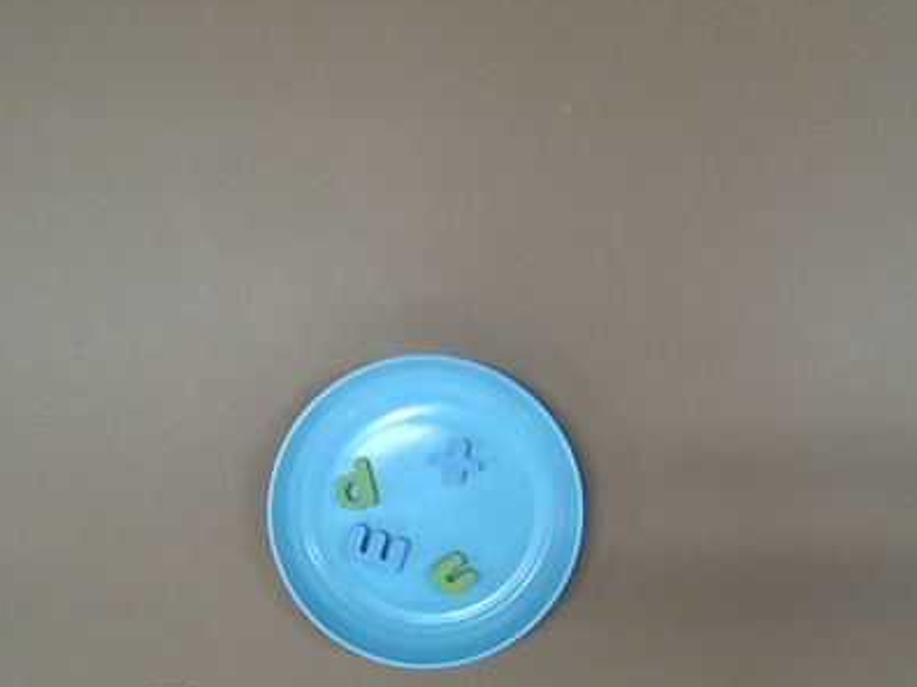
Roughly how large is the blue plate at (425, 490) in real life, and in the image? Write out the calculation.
Actual span: about 19.9 cm
Edge pixels: (268, 511), (581, 511)
Span in the image = 581 - 268 = 313 px
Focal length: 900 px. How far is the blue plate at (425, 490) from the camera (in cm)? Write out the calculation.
Depth = focal length * actual span / span in the image = 900 * 19.9 / 313 = 57.2 cm
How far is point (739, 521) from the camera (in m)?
0.603
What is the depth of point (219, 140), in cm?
58.4
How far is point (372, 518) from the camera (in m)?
0.587
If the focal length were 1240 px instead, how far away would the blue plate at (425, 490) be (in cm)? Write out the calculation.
Depth = focal length * actual span / span in the image = 1240 * 19.9 / 313 = 78.8 cm
